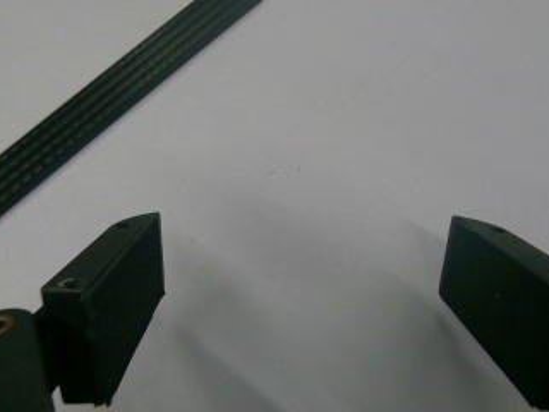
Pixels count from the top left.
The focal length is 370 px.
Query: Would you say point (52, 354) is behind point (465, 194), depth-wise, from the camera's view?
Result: Nope.
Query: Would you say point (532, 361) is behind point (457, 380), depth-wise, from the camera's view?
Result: Nope.
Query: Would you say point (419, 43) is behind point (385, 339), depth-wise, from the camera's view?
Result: Yep.
